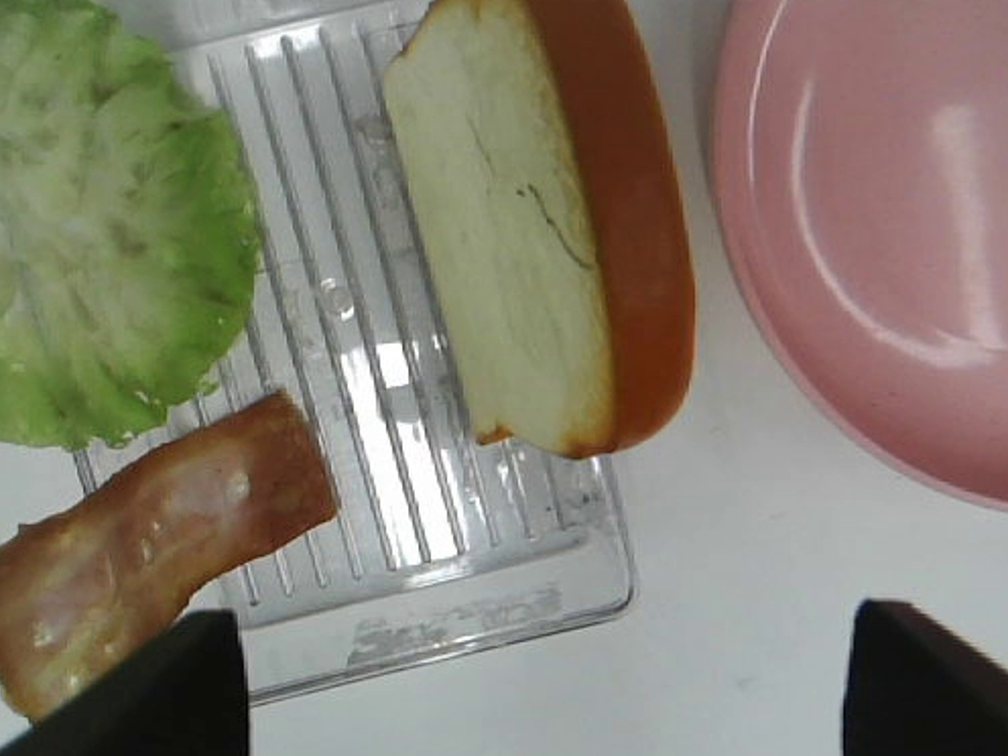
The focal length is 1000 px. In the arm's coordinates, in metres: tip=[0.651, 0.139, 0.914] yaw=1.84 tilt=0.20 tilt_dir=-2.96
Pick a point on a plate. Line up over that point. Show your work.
Plate: pixel (956, 151)
Where the gripper would land: (523, 451)
Error right in the picture ≈ 0.127 m
Error up in the picture ≈ 0.081 m
Picture right, in the arm's axes = (cos(yaw), sin(yaw)) = (cos(1.84), sin(1.84)) = (-0.266, 0.964)
Picture up, in the arm's axes = (-sin(yaw), cos(yaw)) = (-0.964, -0.266)
Move = error right · picture right + error up · picture up = 0.127 · (-0.266, 0.964) + 0.081 · (-0.964, -0.266) = (-0.112, 0.101) m
Goal = tip + move = (0.651, 0.139) + (-0.112, 0.101) = (0.539, 0.240) m
Distance to move = √((-0.112)² + 0.101²) = 0.151 m
Lined up already (within 0.02 m)? 0.151 ≥ 0.02, so no
